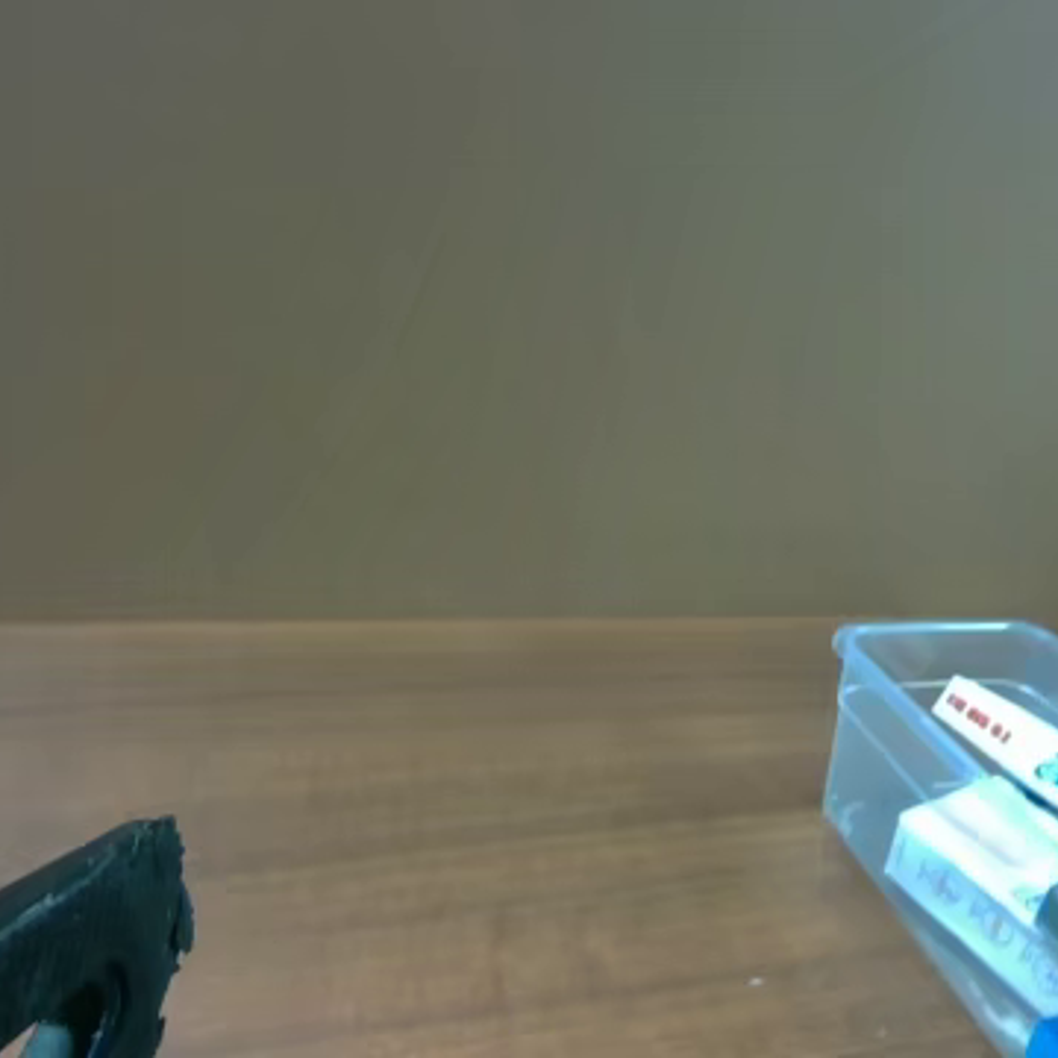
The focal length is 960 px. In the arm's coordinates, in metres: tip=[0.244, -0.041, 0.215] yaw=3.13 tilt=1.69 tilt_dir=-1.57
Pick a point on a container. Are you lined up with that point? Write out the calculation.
Container: at (900, 759)
Spot straight below the gripper: below the picture
Gap right in the picture ≈ 0.134 m
Gap up in the picture ≈ 0.289 m
Picture right, in the arm's axes = (cos(yaw), sin(yaw)) = (cos(3.13), sin(3.13)) = (-1.000, 0.012)
Picture up, in the arm's axes = (-sin(yaw), cos(yaw)) = (-0.012, -1.000)
Move = gap right · picture right + gap up · picture up = 0.134 · (-1.000, 0.012) + 0.289 · (-0.012, -1.000) = (-0.137, -0.287) m
Goal = tip + move = (0.244, -0.041) + (-0.137, -0.287) = (0.107, -0.328) m
Length of the move = √((-0.137)² + (-0.287)²) = 0.318 m
Lined up (within 0.02 m)? 0.318 ≥ 0.02, so no
